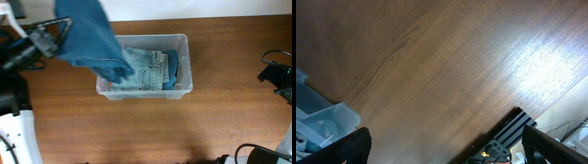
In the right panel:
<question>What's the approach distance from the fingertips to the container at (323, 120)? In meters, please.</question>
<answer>0.169 m</answer>
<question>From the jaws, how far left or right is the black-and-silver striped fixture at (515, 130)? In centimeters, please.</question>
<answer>18.9 cm right</answer>
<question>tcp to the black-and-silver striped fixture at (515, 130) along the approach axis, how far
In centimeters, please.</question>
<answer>22.1 cm</answer>
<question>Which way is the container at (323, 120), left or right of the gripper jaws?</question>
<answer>left</answer>
